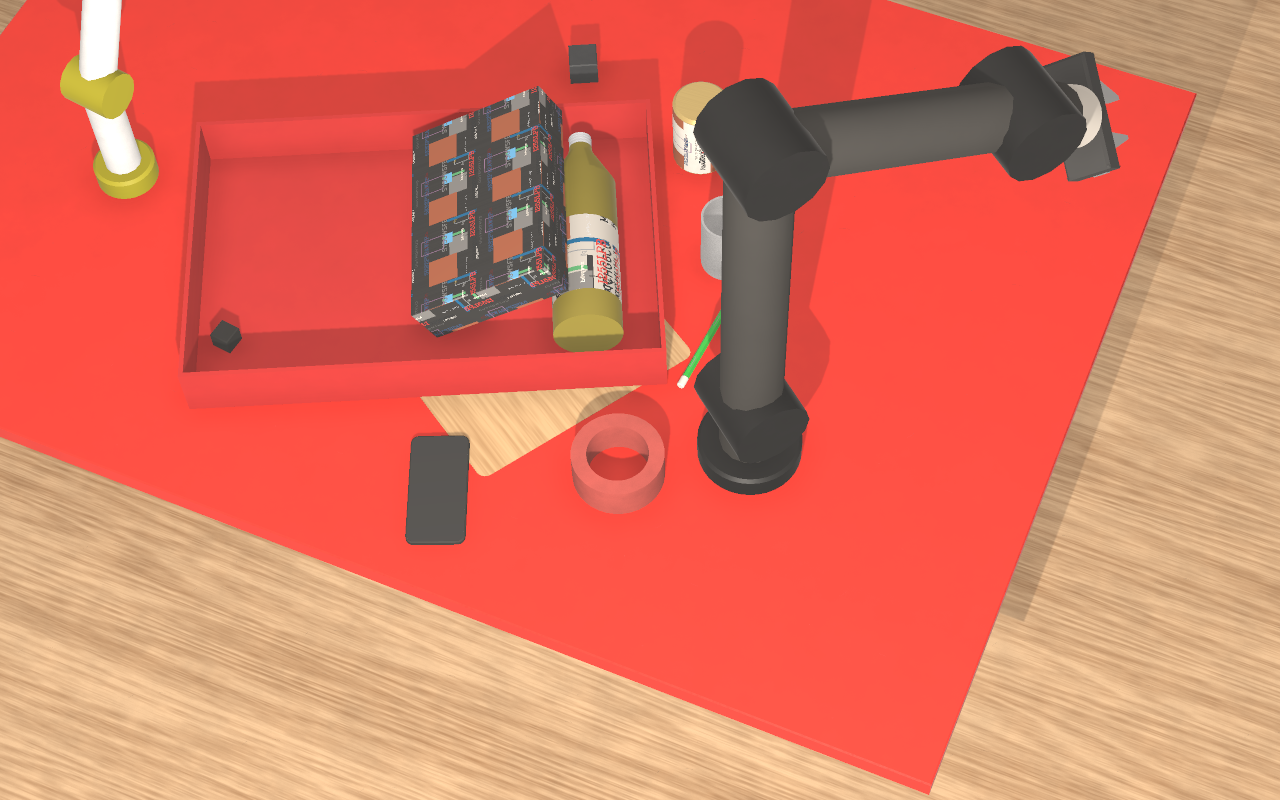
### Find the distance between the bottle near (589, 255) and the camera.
9.1 ft

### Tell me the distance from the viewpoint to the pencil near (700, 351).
9.2 ft

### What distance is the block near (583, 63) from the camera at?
9.9 ft

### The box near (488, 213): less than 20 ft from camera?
yes

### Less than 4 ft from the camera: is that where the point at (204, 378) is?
no

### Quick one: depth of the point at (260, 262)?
9.5 ft

